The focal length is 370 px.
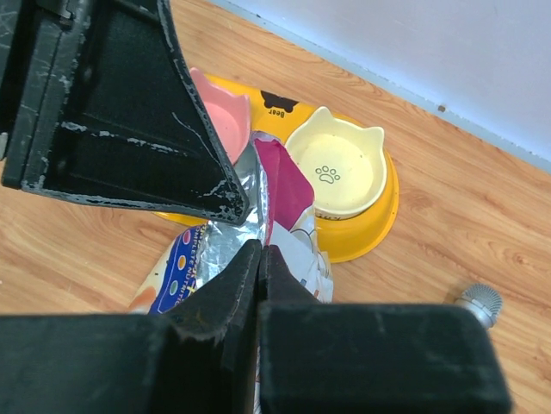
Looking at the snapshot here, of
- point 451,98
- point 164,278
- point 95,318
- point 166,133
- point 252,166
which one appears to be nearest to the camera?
point 95,318

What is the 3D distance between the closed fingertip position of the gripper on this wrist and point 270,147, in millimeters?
51

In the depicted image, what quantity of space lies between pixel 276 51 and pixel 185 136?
1.506 feet

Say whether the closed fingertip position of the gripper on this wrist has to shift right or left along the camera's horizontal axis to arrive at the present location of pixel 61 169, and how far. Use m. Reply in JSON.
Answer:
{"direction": "left", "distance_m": 0.064}

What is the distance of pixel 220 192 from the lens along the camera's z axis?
153 millimetres

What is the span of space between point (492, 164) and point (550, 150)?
0.102 m

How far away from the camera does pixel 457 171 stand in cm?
52.8

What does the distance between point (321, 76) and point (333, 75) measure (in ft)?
0.062

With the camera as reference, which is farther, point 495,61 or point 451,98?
point 451,98

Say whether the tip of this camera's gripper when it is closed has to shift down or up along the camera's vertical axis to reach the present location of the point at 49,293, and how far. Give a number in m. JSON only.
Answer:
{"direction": "down", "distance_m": 0.078}

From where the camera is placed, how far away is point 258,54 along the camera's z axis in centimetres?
54.0

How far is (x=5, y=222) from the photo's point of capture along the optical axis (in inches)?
16.60

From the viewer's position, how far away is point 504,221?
51.4 cm

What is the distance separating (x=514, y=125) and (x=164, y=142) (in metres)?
0.581

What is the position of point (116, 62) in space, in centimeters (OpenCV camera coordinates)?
(-5.0, -4.6, 11.6)

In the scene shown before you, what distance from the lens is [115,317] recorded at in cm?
3.4

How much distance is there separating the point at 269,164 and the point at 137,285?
0.313 m

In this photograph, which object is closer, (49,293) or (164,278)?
(164,278)

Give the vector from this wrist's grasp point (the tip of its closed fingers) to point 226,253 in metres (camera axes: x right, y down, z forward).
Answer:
(-0.016, 0.003, 0.015)

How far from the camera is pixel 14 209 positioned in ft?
1.400

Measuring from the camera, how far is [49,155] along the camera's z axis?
0.358ft

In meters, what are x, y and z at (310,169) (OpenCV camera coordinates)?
(0.043, -0.047, 0.461)

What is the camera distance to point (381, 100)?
546 millimetres

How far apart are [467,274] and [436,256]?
1.85 inches

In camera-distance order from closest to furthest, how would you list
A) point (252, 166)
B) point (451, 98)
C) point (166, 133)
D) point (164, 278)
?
point (166, 133)
point (252, 166)
point (164, 278)
point (451, 98)

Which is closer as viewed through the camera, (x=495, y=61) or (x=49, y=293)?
(x=49, y=293)

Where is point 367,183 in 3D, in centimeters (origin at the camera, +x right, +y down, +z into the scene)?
(11.5, -3.0, 46.4)
